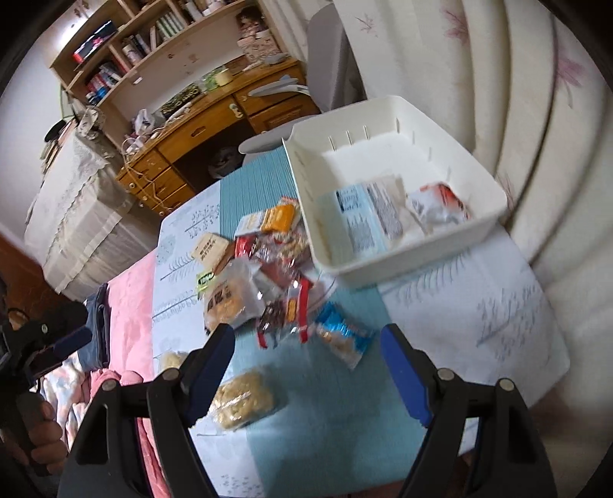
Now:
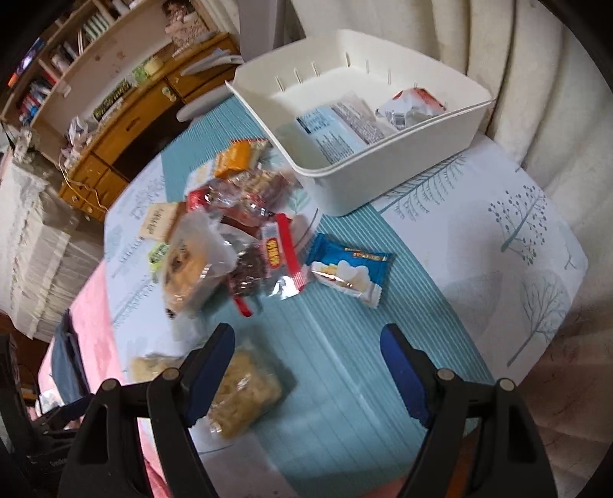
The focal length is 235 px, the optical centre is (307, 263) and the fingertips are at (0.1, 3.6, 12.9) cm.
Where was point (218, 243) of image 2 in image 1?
[253, 292]
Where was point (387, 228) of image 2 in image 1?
[383, 309]
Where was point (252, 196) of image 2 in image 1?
[287, 259]
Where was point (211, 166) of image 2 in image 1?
[260, 217]
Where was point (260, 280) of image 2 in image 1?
[278, 327]
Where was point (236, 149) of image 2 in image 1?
[282, 210]
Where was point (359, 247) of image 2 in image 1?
[355, 320]
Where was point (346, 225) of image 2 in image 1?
[352, 299]
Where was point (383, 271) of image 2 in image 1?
[366, 343]
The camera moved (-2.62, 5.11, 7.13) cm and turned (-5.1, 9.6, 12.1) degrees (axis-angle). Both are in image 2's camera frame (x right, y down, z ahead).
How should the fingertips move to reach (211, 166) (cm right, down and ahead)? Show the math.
Match in image 1: (260, 217)
Lens distortion: too large to triangulate
Depth ≈ 28.5 cm
Right of the camera ≈ -13.3 cm
Down from the camera ≈ -13.6 cm
Offset = (right, down, depth) − fingertips = (-13.3, -13.6, 28.5) − (0.1, 3.6, 12.9) = (-13.4, -17.2, 15.6) cm
Between the fingers? no
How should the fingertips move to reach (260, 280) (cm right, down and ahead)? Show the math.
Match in image 1: (278, 327)
Lens distortion: small
With the camera's turn undone = (278, 327) rotated by (5.1, -9.6, -12.1) degrees = (250, 316)
Shift in y = 316 − 280 = 36 px
Pixels from centre = 316 − 263 = 53 px
Depth = (focal length × move down − pixels from centre × move ahead) / shift = (235 × 5.11 − 53 × 7.13) / 36 = (1200.85 − 377.89) / 36 = 822.96 / 36 = 22.9 cm
Right of the camera = (x − centre x) × depth / focal length = (260 − 307) × 22.9 / 235 = -4.6 cm
Down from the camera = (y − centre y) × depth / focal length = (280 − 263) × 22.9 / 235 = 1.7 cm
Offset = (right, down, depth) − fingertips = (-4.6, 1.7, 22.9) − (0.1, 3.6, 12.9) = (-4.7, -1.9, 10.0) cm
Between the fingers? no
